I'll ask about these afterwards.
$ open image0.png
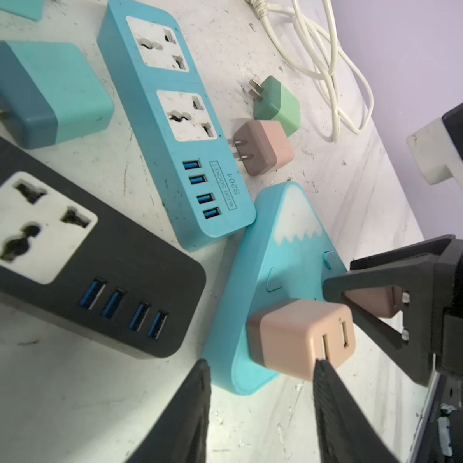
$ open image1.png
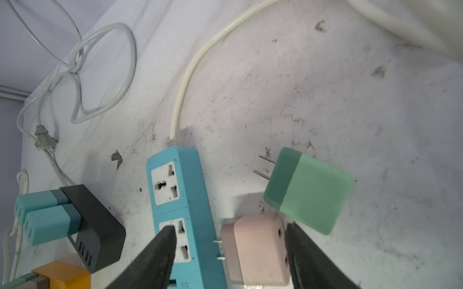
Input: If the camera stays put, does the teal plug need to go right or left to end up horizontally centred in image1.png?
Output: Right
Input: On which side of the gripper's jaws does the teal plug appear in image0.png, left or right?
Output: Left
